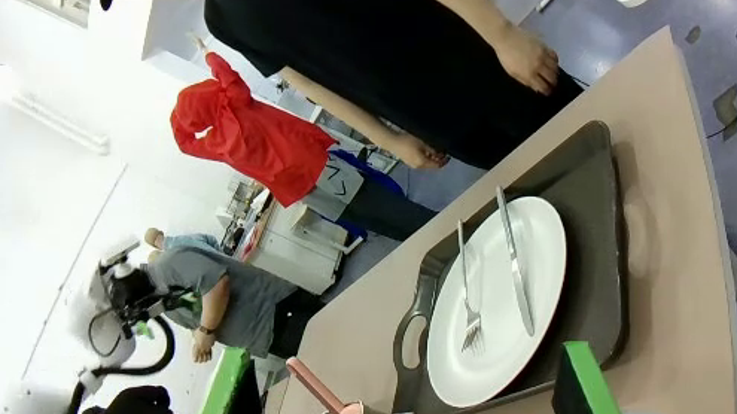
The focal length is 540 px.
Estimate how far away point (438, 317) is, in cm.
70.3
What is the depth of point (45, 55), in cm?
412.0
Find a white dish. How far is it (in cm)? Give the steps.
Location: (468, 376)
Endpoints: (447, 402), (547, 201)
Span in the image = sqrt((547 - 447)^2 + (402 - 201)^2) = 225 px
Real span: about 25.4 cm
Depth = focal length * real span / span in the image = 540 * 25.4 / 225 = 61.0 cm
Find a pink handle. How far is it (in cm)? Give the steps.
Location: (295, 367)
Endpoints: (288, 359), (342, 412)
Span in the image = sqrt((342 - 288)^2 + (412 - 359)^2) = 76 px
Real span: about 11.2 cm
Depth = focal length * real span / span in the image = 540 * 11.2 / 76 = 79.6 cm
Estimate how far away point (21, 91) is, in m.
4.286
